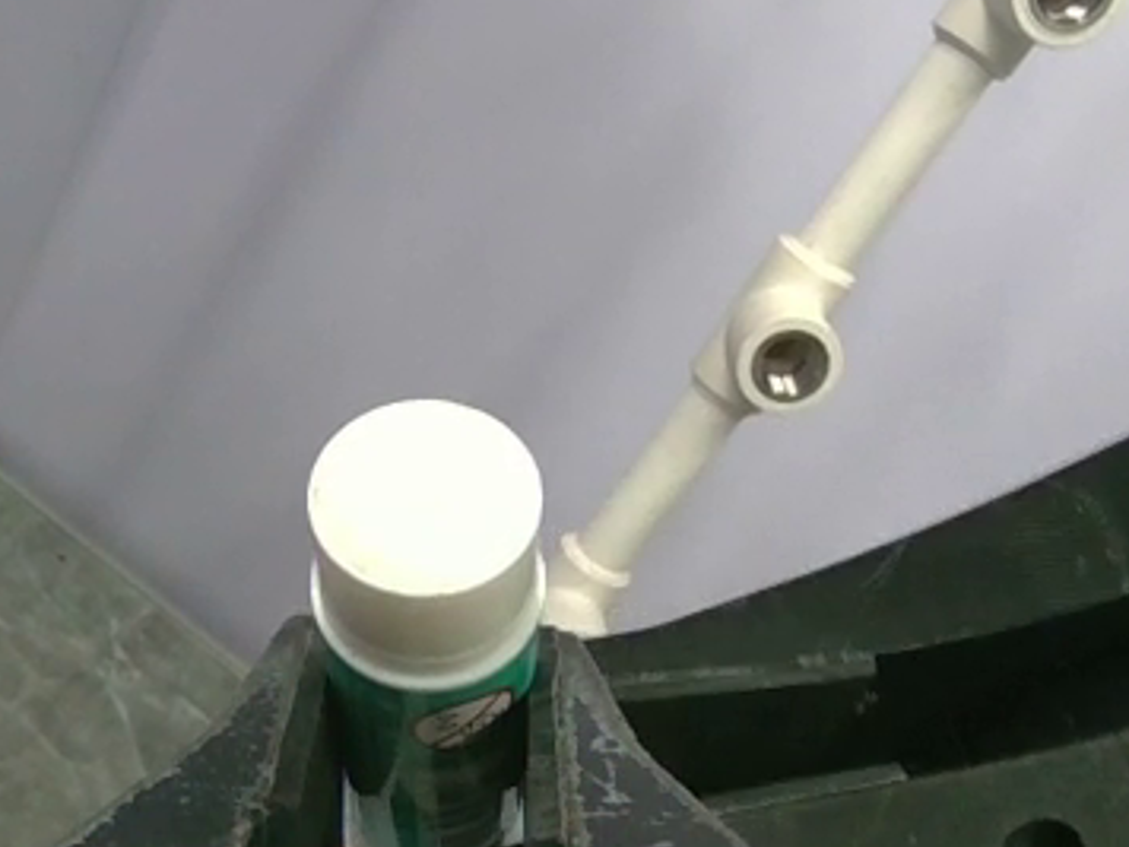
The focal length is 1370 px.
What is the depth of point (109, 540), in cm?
101.4
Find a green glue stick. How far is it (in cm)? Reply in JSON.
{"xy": [423, 490], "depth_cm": 10.7}
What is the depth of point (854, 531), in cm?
84.8
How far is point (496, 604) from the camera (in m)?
0.111
